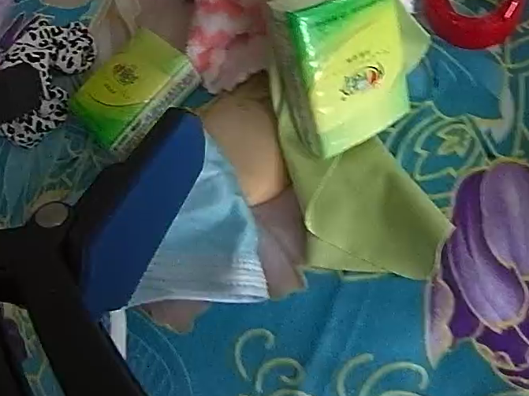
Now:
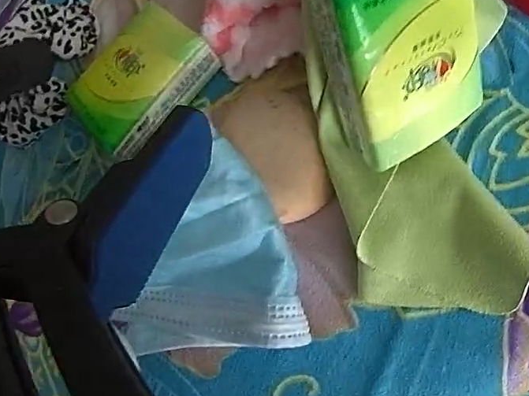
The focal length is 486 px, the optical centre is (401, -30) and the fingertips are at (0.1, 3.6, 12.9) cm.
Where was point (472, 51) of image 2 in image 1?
[398, 67]
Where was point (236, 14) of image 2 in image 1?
[215, 38]
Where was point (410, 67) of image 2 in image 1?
[345, 74]
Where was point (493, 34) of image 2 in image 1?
[420, 56]
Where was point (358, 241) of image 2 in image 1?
[306, 214]
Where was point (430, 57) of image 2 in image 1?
[362, 68]
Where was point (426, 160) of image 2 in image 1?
[362, 152]
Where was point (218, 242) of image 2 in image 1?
[196, 207]
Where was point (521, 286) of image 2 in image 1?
[435, 256]
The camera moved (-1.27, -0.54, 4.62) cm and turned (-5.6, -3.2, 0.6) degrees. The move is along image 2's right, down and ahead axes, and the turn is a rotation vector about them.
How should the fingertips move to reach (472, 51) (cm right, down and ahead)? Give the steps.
In image 1: (398, 67)
Lens distortion: small
With the camera's turn undone = (398, 67) rotated by (5.6, 3.2, -0.6) degrees = (426, 18)
Disparity in x = 426 - 472 = -46 px
Pixels from centre = 426 - 401 = 25 px
Depth = (focal length · move right - pixels from centre · move ahead) / disparity = (486 · (-1.27) - 25 · 4.62) / (-46) = (-617.22 - 115.5) / (-46) = -732.72 / (-46) = 15.9 cm
Right of the camera = (x - centre x) · depth / focal length = (472 - 401) · 15.9 / 486 = 2.3 cm
Down from the camera = (y - centre y) · depth / focal length = (51 - (-30)) · 15.9 / 486 = 2.7 cm
From the fingertips = (right, down, depth) - fingertips = (2.3, 2.7, 15.9) - (0.1, 3.6, 12.9) = (2.2, -0.9, 3.0) cm
Between the fingers? no
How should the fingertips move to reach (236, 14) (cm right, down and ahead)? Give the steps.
In image 1: (215, 38)
Lens distortion: too large to triangulate
Depth by eye ≈ 18.9 cm
Right of the camera ≈ -6.7 cm
Down from the camera ≈ 1.8 cm
From the fingertips = (right, down, depth) - fingertips = (-6.7, 1.8, 18.9) - (0.1, 3.6, 12.9) = (-6.8, -1.8, 6.0) cm
Between the fingers? no
